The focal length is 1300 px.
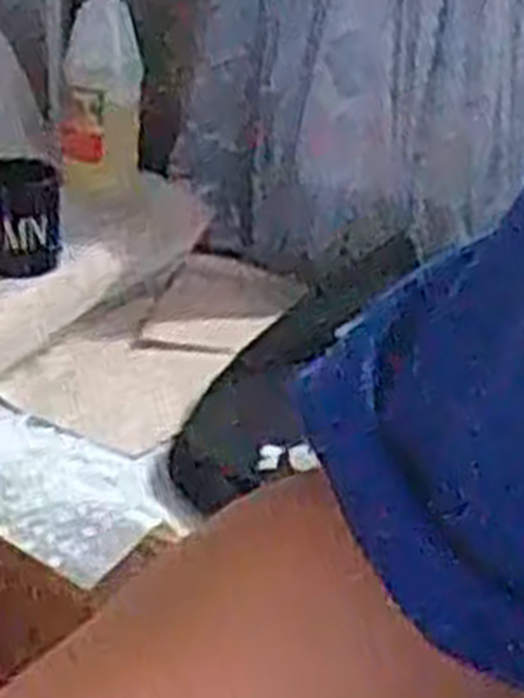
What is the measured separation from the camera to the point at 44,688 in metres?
0.389

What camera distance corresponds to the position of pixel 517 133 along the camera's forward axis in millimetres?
1551

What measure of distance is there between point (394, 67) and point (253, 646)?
1230mm

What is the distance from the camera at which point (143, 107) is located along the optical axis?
1.652 m

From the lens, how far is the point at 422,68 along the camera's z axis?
59.81 inches

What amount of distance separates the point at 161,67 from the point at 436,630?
4.423 feet

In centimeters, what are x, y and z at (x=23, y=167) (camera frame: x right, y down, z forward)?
(-26.3, -19.8, 144.5)

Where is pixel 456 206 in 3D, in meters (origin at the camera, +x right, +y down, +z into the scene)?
(0.225, -0.163, 1.551)

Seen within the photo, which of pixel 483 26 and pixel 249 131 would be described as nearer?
pixel 483 26

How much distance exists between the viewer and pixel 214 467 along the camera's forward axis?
1.284 m

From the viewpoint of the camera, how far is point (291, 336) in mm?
1441

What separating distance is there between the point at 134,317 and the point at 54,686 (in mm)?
1150

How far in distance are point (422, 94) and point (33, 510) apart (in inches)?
26.15

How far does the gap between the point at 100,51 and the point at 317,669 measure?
4.189 feet

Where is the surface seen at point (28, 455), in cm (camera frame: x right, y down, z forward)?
(-23.5, 10.7, 129.4)

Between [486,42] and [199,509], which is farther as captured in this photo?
[486,42]

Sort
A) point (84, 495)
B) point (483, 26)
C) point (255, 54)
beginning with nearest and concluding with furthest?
point (84, 495)
point (483, 26)
point (255, 54)

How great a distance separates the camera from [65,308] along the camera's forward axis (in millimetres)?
1448

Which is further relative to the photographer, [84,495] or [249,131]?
[249,131]

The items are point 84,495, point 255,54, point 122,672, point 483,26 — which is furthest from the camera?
point 255,54

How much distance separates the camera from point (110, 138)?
1639 millimetres

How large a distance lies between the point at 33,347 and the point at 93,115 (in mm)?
347

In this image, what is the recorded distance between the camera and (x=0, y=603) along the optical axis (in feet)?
4.358
